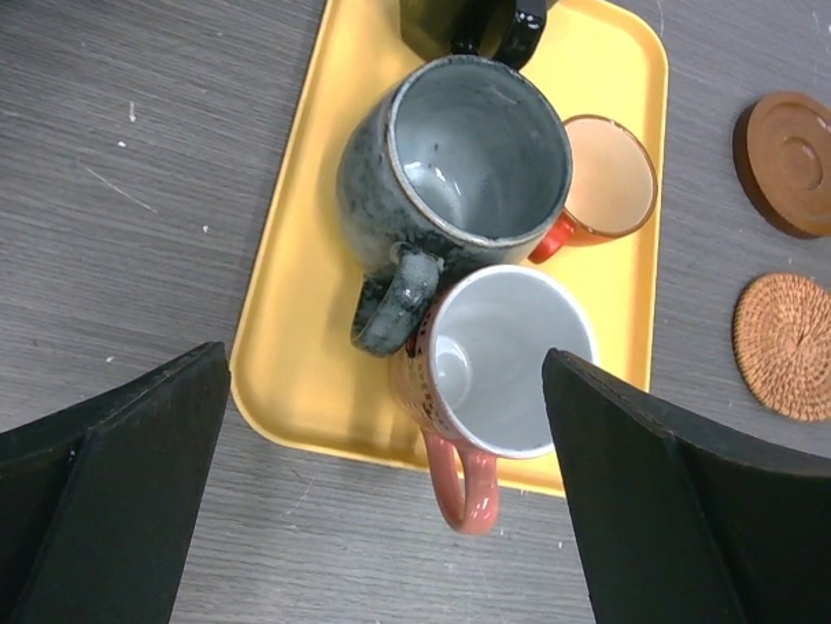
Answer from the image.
Compared with the jaws, the yellow tray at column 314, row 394 is off to the left.
Looking down the gripper's axis, the fingertips are behind the small white-inside cup at column 506, row 314 by 5.8 centimetres.
Measured against the speckled grey mug and the woven coaster at column 783, row 309, the gripper tips sit closer to the speckled grey mug.
The forward offset of the yellow tray from the gripper's fingertips along the approach axis is 4.4 centimetres.
With respect to the gripper tips, the lateral displacement of the small white-inside cup at column 506, row 314 is 5.2 centimetres to the right.
